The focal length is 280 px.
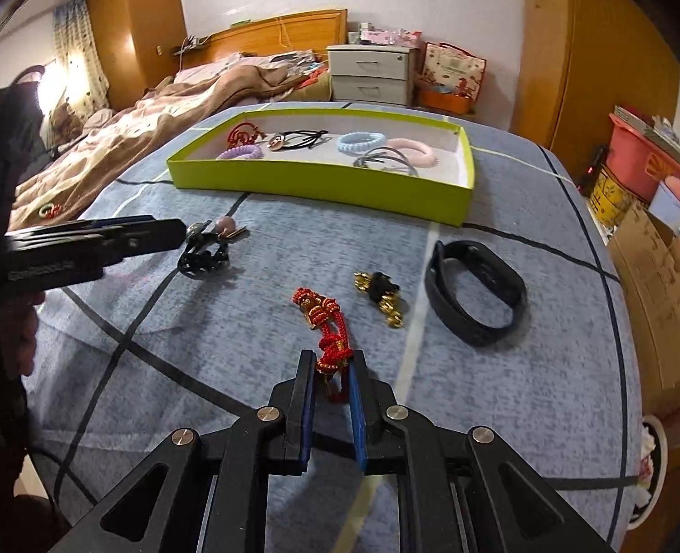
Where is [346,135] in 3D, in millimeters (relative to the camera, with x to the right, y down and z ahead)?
(8, -153, 276)

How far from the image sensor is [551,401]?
0.102 m

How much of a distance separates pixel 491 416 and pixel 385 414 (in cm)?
6.9

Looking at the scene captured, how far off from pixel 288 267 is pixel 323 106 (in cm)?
34.9

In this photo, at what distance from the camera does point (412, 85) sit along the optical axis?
1.166 m

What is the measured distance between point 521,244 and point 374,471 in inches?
7.33

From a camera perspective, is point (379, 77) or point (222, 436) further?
point (379, 77)

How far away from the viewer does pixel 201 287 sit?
0.157 metres

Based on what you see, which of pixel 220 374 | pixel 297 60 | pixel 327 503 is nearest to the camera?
pixel 327 503

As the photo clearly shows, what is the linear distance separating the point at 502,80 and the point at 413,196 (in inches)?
68.53

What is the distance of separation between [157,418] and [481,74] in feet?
5.739

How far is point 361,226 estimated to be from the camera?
0.189m

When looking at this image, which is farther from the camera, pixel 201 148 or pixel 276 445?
pixel 201 148

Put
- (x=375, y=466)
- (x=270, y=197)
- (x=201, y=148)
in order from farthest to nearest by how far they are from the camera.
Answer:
(x=201, y=148) → (x=270, y=197) → (x=375, y=466)

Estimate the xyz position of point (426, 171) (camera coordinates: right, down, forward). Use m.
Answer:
(0.080, -0.096, 0.236)

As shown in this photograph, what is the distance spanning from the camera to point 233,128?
304 mm

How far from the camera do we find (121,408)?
103mm

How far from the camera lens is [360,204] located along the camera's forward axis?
20.0cm

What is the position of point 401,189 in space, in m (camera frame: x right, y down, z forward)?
(0.041, -0.059, 0.180)

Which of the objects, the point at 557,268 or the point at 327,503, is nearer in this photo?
the point at 327,503

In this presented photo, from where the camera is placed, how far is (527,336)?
0.419 feet

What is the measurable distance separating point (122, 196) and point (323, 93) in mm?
1227

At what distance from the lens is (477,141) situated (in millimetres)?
299
